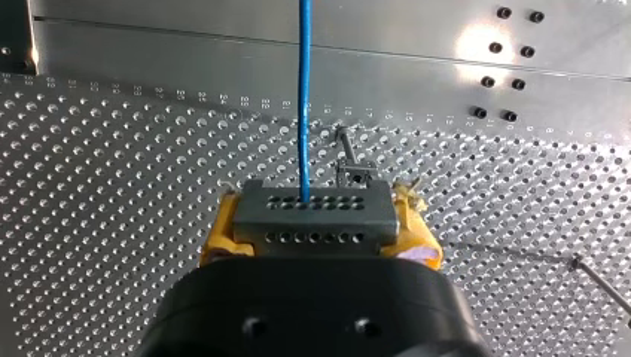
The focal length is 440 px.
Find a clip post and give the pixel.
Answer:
[350, 165]

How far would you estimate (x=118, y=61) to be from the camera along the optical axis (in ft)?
1.349

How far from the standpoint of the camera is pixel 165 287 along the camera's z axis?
0.503 m

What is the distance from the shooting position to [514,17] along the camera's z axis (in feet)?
1.319

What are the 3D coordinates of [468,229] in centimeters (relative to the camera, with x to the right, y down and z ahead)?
(16.6, 5.0, 48.2)

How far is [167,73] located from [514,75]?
325 mm

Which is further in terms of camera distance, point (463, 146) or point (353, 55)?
point (463, 146)

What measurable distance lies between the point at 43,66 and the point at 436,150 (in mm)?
381

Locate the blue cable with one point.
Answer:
(304,89)

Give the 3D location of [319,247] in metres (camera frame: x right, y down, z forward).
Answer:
(0.001, 0.017, 0.119)

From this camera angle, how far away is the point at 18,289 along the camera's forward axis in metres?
0.501

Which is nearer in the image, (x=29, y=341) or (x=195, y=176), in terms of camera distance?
(x=195, y=176)

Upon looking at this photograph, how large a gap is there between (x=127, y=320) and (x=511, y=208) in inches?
17.66

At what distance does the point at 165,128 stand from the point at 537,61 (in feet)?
1.177

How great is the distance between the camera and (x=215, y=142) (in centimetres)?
44.1

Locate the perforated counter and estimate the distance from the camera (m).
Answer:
(112, 185), 0.457 m

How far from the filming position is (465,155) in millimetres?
450

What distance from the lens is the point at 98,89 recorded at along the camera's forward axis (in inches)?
16.56

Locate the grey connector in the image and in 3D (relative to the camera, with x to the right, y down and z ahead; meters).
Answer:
(313,208), at (0.000, 0.007, 0.122)

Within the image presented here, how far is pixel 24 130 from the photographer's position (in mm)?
434

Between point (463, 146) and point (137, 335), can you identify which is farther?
point (137, 335)
